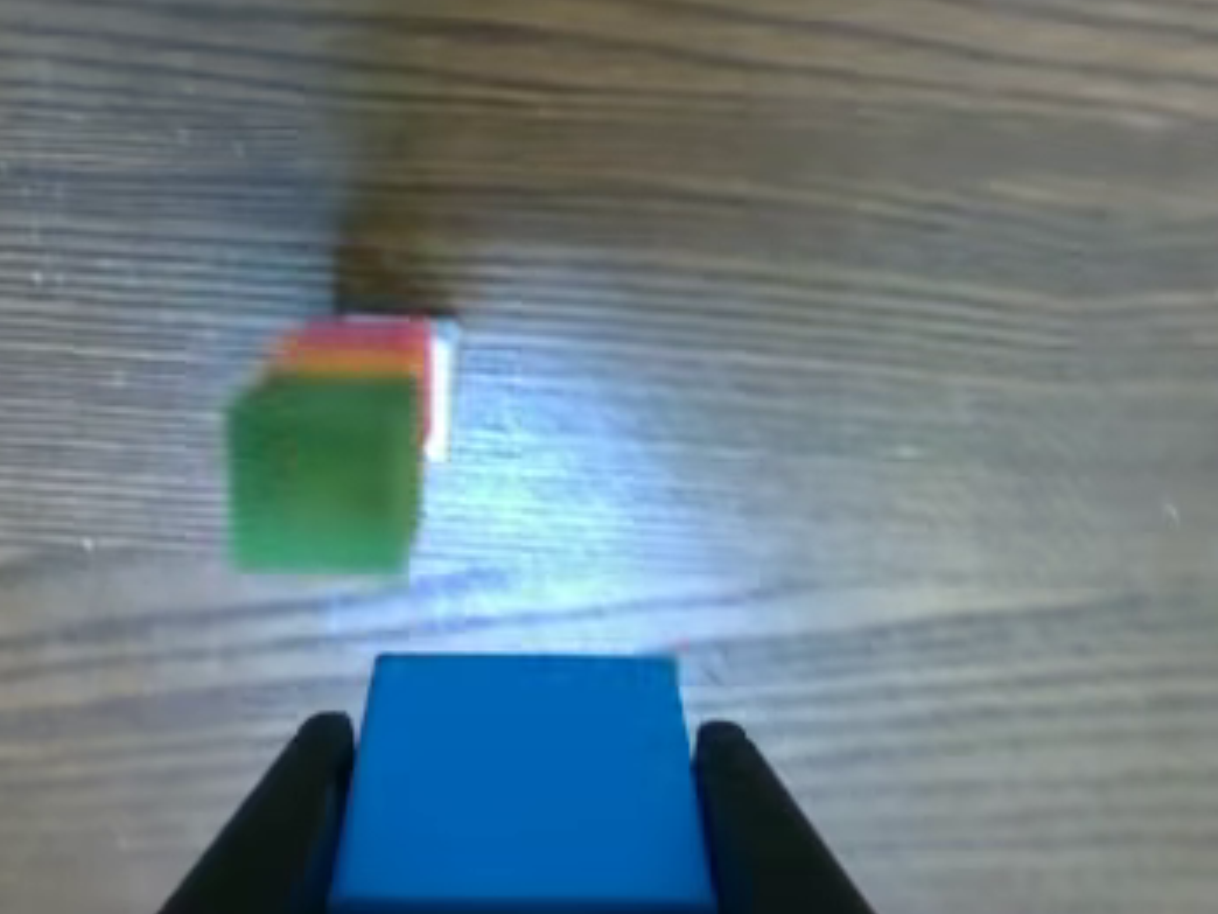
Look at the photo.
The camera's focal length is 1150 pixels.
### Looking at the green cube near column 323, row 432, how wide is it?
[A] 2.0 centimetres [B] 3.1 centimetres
B

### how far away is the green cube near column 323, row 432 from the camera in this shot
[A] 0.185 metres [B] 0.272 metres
A

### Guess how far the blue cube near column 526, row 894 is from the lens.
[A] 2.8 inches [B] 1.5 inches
A

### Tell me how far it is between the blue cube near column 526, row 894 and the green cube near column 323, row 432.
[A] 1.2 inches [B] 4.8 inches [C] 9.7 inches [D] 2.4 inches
B

